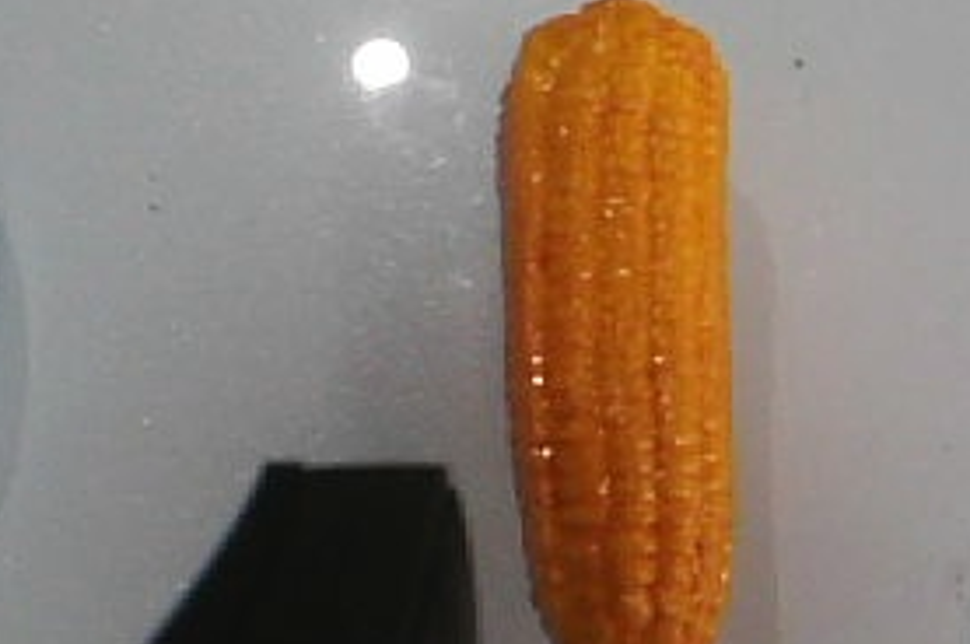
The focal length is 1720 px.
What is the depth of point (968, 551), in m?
0.327
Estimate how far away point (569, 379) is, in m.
0.301
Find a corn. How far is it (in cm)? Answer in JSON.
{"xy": [614, 110], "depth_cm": 32.6}
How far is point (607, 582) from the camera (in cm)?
29.0
